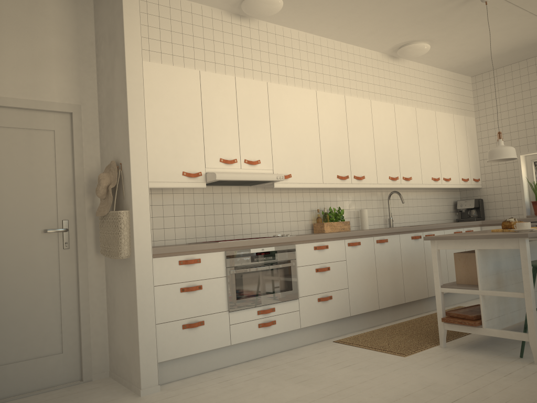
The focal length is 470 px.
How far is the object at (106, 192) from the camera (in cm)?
325.6
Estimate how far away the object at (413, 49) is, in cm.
512.8
